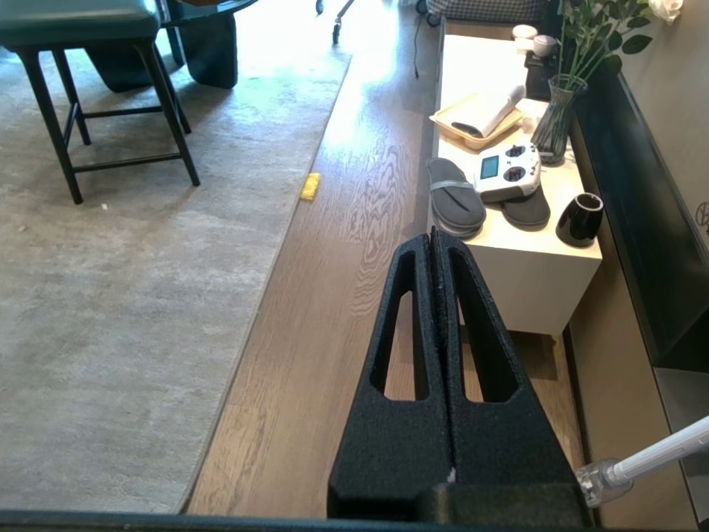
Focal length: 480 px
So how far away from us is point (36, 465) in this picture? 1.13 m
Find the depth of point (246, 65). 2.46 m
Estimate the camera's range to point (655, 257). 0.95 m
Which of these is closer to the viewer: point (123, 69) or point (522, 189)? Point (522, 189)
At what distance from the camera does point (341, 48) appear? 2.63 m
